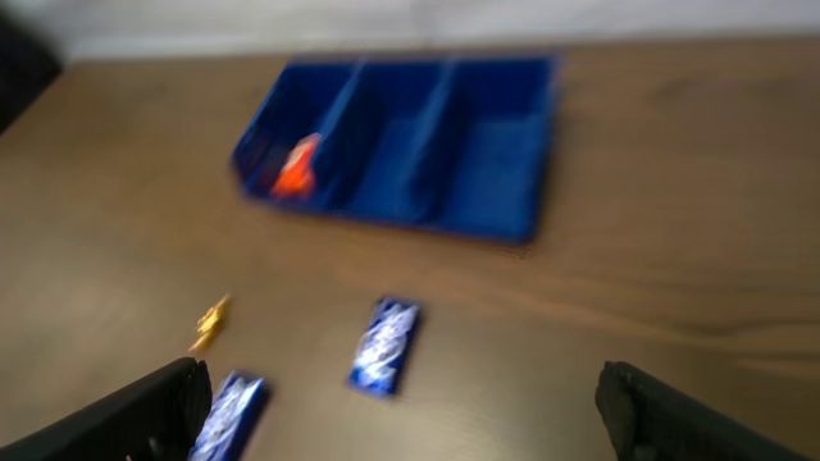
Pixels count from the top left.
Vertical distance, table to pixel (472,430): 0.0 cm
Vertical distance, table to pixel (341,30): 3.1 cm
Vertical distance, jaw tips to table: 24.6 cm
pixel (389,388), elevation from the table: 1.8 cm
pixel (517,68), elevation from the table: 7.4 cm
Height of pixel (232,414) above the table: 2.5 cm
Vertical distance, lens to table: 34.3 cm
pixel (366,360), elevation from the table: 2.4 cm
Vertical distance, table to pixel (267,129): 6.6 cm
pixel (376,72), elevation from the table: 7.5 cm
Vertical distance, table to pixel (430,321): 0.0 cm
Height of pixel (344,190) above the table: 2.5 cm
